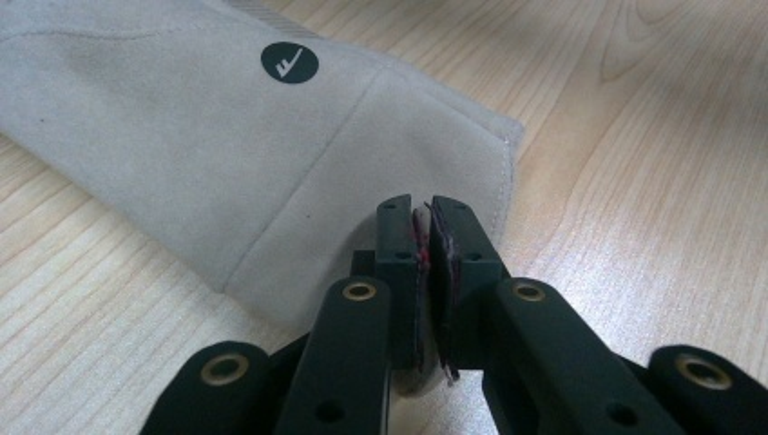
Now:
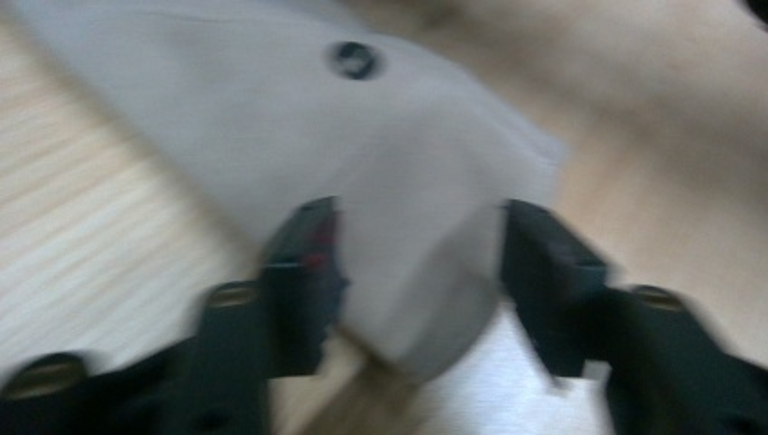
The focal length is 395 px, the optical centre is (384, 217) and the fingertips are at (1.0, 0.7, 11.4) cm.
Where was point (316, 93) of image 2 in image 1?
[254, 104]
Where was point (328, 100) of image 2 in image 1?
[268, 110]
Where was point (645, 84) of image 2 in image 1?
[614, 43]
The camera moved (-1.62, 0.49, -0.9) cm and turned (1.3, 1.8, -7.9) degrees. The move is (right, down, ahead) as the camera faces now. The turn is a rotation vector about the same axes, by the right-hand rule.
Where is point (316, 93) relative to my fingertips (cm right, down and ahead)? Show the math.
Same point in image 1: (254, 104)
Lens distortion: small
Without the rotation = (254, 104) rotated by (-1.3, -1.8, 7.9) degrees = (257, 95)
Disparity in x = 257 - 316 = -59 px
Pixels from centre = 257 - 384 = -127 px
Depth = (focal length * move right - pixels from centre * move ahead) / disparity = (395 * (-1.62) - (-127) * (-0.9)) / (-59) = (-639.9 - 114.3) / (-59) = -754.2 / (-59) = 12.8 cm
Right of the camera = (x - centre x) * depth / focal length = (316 - 384) * 12.8 / 395 = -2.2 cm
Down from the camera = (y - centre y) * depth / focal length = (93 - 217) * 12.8 / 395 = -4.0 cm
From the fingertips = (right, down, depth) - fingertips = (-2.2, -4.0, 12.8) - (1.0, 0.7, 11.4) = (-3.2, -4.7, 1.4) cm
Between the fingers? no
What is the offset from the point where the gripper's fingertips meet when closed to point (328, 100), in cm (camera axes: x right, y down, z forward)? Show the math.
Same point in image 1: (268, 110)
Lens distortion: small
Without the rotation = (268, 110) rotated by (-1.3, -1.8, 7.9) degrees = (271, 103)
Disparity in x = 271 - 328 = -57 px
Pixels from centre = 271 - 384 = -113 px
Depth = (focal length * move right - pixels from centre * move ahead) / disparity = (395 * (-1.62) - (-113) * (-0.9)) / (-57) = (-639.9 - 101.7) / (-57) = -741.6 / (-57) = 13.0 cm
Right of the camera = (x - centre x) * depth / focal length = (328 - 384) * 13.0 / 395 = -1.8 cm
Down from the camera = (y - centre y) * depth / focal length = (100 - 217) * 13.0 / 395 = -3.9 cm
From the fingertips = (right, down, depth) - fingertips = (-1.8, -3.9, 13.0) - (1.0, 0.7, 11.4) = (-2.8, -4.6, 1.6) cm
Between the fingers? no
